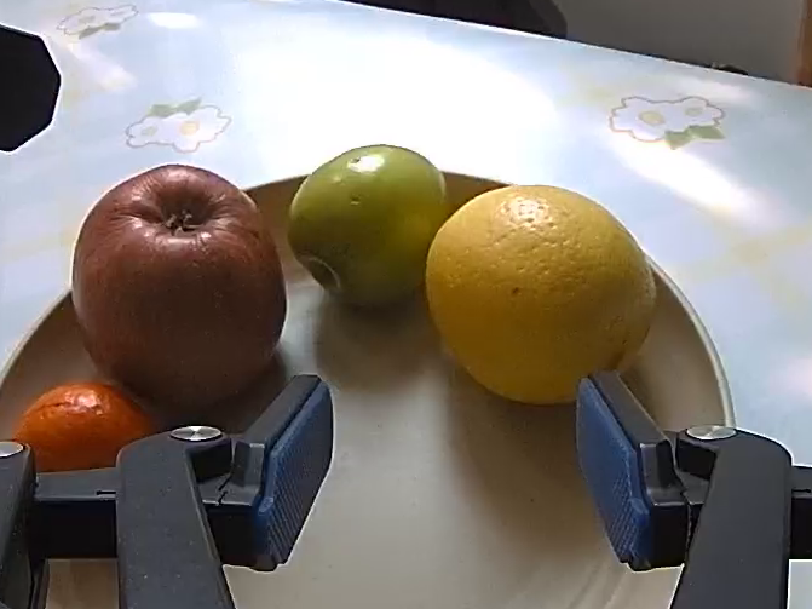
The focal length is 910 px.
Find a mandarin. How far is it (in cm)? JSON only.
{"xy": [78, 425], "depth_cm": 20.1}
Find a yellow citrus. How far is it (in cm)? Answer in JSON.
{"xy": [533, 292], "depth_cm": 21.3}
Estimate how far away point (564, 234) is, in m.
0.217
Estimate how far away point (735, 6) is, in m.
1.013
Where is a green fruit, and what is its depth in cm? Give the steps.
Pixel: (368, 225)
Edge pixels: (337, 297), (393, 145)
Apparent size = sqrt((393 - 337)^2 + (297 - 145)^2) = 162 px
True size: about 4.7 cm
Distance = focal length * true size / apparent size = 910 * 4.7 / 162 = 26.4 cm
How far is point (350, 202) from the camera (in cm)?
25.2
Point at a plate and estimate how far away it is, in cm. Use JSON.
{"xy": [447, 505], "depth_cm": 21.7}
